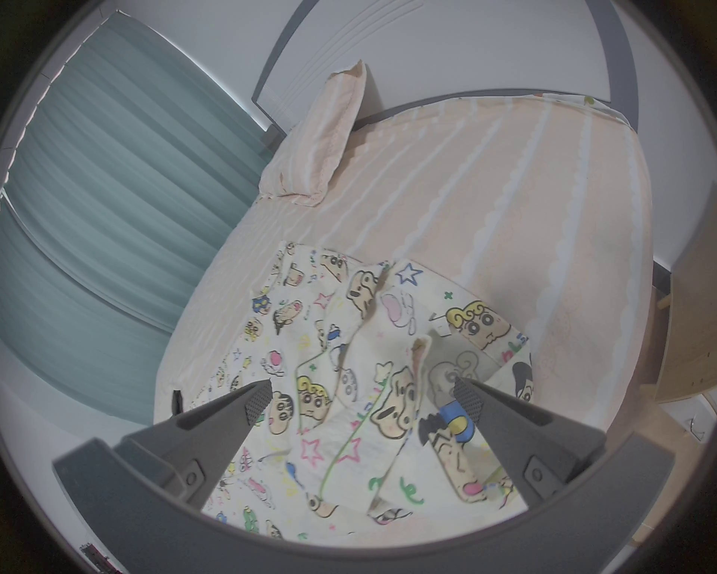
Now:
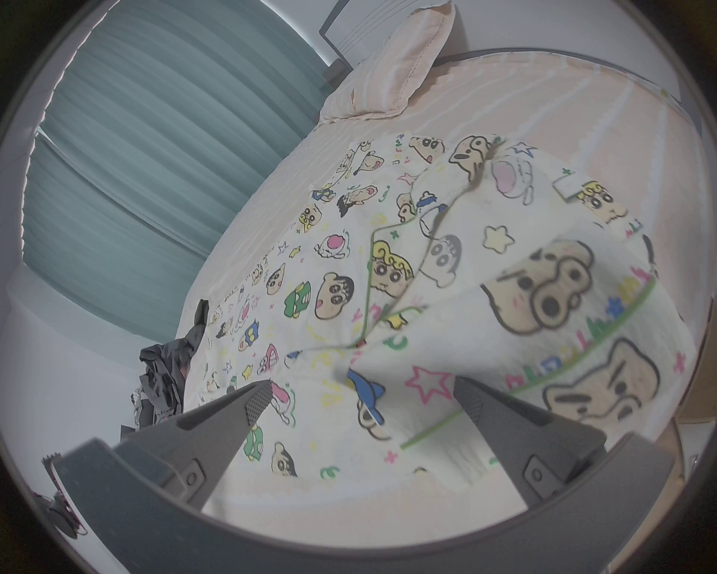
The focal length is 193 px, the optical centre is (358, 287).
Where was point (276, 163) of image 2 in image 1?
[225, 234]
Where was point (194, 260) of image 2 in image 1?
[159, 337]
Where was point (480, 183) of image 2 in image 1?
[374, 312]
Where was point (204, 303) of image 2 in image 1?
[177, 393]
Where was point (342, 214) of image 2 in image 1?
[277, 332]
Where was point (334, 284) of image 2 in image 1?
[279, 402]
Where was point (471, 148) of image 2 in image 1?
[361, 285]
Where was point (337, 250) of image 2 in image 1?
[278, 367]
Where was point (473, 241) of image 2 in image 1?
[367, 377]
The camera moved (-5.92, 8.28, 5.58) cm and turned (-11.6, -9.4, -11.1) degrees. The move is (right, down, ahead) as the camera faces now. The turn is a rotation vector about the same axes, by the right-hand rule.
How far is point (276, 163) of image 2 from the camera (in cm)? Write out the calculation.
In image 1: (225, 234)
Lens distortion: too large to triangulate
Depth by eye: about 121.6 cm
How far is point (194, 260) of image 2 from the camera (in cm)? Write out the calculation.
In image 1: (159, 337)
Lens distortion: too large to triangulate
Depth by eye: about 137.7 cm
